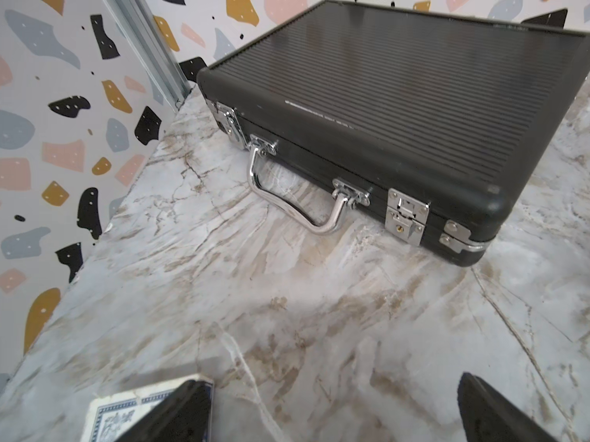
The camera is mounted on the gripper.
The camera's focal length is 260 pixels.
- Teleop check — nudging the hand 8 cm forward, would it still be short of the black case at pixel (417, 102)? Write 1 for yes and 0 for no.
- 1
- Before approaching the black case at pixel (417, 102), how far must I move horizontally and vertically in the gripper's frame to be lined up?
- Right by 5.9 cm; up by 8.7 cm.
